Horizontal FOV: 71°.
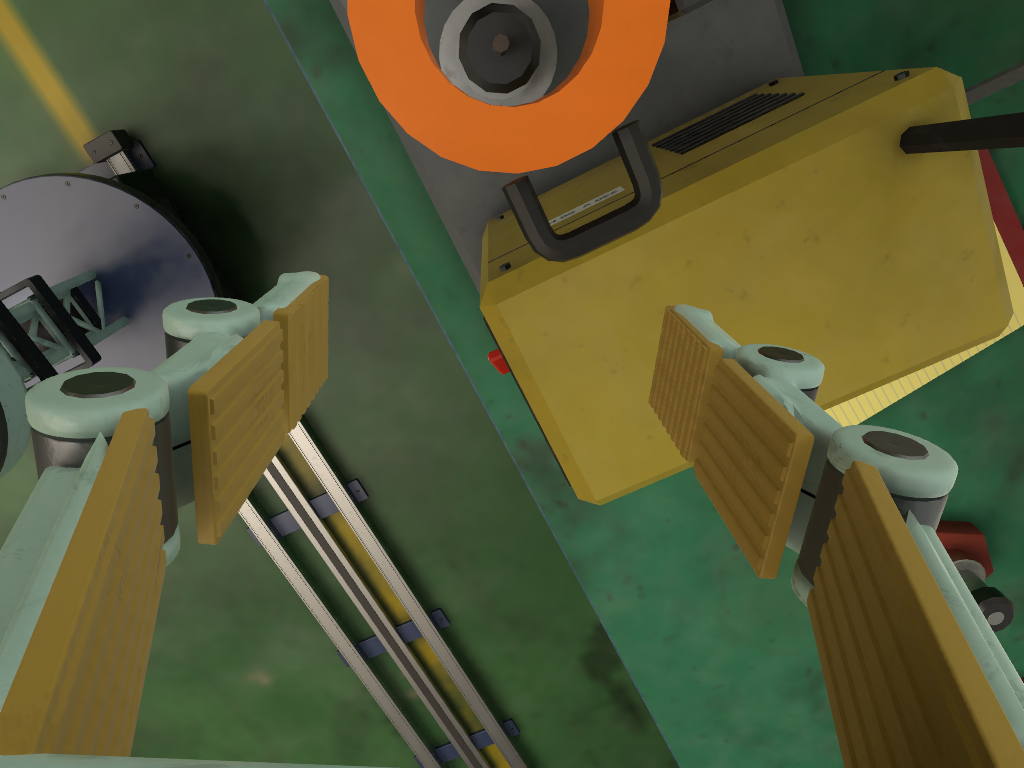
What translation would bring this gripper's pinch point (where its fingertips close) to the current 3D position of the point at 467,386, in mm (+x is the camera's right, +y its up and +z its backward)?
(-102, -12, -1520)

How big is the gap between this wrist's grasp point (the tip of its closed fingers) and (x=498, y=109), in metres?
0.120

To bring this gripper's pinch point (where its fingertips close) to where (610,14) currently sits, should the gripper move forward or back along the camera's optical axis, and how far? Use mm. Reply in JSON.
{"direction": "forward", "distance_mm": 59}

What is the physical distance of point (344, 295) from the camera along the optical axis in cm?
162.8

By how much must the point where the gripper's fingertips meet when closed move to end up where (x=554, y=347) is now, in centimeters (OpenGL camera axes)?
(3.1, 1.8, -25.3)

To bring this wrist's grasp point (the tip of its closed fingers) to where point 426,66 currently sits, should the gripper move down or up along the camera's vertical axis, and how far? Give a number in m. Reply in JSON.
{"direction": "up", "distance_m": 0.111}

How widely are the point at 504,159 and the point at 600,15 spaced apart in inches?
2.43

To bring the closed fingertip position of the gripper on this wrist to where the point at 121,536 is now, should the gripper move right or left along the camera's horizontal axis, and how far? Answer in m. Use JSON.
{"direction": "left", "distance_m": 0.044}

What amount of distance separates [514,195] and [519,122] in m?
0.032

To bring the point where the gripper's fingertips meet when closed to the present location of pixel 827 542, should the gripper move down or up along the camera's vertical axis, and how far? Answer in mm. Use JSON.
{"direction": "down", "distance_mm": 35}

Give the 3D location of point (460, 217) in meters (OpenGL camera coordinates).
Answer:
(-0.049, 0.159, -0.687)

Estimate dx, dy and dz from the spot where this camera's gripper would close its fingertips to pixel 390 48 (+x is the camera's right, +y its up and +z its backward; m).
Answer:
(-0.040, 0.116, -0.061)

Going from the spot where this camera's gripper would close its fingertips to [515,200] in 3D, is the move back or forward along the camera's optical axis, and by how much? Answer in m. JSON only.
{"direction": "forward", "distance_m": 0.097}

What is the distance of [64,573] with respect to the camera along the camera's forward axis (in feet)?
0.251

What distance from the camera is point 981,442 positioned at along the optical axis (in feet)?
2.794

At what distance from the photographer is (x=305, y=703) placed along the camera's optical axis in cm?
206.6

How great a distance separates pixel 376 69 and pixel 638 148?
10.6 cm

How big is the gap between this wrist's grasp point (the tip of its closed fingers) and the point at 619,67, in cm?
13.7

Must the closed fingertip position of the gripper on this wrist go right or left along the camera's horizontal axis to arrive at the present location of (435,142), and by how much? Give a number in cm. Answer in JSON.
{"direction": "left", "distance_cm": 2.5}

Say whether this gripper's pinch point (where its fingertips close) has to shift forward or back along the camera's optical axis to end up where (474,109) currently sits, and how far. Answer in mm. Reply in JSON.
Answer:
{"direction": "forward", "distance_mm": 69}
